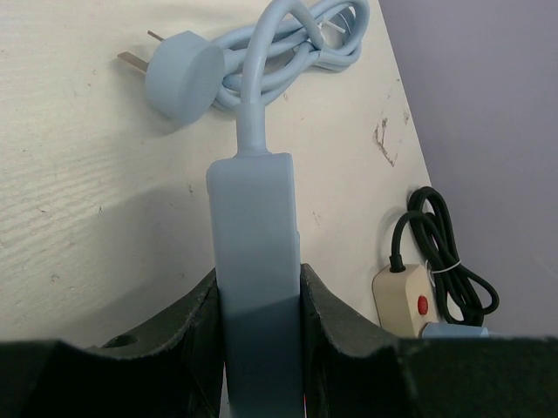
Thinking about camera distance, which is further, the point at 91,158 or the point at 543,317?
the point at 543,317

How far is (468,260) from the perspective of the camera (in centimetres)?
47.7

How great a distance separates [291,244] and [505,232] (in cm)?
43.6

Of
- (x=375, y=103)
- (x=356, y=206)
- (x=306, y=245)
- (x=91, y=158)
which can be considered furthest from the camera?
(x=375, y=103)

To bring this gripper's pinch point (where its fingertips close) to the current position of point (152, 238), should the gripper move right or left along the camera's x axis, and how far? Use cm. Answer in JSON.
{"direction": "left", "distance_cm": 5.0}

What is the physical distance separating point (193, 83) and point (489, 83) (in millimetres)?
370

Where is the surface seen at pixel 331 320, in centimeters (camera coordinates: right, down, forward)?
(1.2, 2.7, 8.5)

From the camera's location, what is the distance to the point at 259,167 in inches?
4.04

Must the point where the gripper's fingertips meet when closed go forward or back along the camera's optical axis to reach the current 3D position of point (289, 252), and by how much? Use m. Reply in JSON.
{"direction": "back", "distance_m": 0.042}

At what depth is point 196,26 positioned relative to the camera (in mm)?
180

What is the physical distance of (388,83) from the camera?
13.82 inches

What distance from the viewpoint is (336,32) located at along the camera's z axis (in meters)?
0.283

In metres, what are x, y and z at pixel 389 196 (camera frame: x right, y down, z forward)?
(0.099, -0.015, 0.321)

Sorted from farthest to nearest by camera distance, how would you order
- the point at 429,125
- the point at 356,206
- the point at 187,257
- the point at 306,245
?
the point at 429,125 → the point at 356,206 → the point at 306,245 → the point at 187,257

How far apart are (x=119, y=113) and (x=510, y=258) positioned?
487 mm

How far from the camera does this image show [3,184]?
11.4 cm

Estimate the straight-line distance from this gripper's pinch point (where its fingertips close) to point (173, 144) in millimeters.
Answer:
74

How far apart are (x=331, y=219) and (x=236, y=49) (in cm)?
12.9

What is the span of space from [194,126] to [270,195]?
89 mm

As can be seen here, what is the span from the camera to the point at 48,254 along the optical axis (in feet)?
0.398

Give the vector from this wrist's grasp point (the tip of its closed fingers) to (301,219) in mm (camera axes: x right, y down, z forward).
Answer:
(19, -19, 77)

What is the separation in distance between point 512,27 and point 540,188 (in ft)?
0.597

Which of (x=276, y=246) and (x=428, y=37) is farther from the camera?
(x=428, y=37)

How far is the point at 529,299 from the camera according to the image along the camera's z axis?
452 millimetres

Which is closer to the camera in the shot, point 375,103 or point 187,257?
point 187,257

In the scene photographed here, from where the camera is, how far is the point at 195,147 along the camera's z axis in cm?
17.2

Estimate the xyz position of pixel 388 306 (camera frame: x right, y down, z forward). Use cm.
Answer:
(8.3, 7.6, 27.2)
